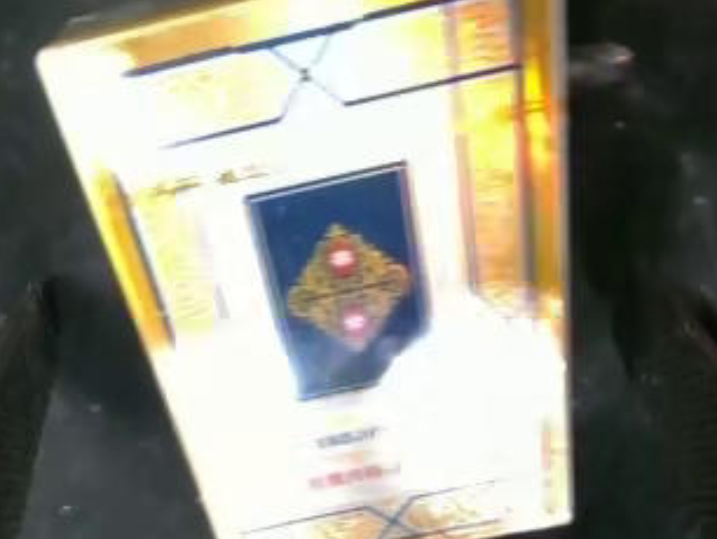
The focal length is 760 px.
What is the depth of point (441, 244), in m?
0.10
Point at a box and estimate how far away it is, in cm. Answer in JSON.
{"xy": [312, 113], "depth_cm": 9.1}
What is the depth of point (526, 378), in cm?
11.4
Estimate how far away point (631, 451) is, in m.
0.14
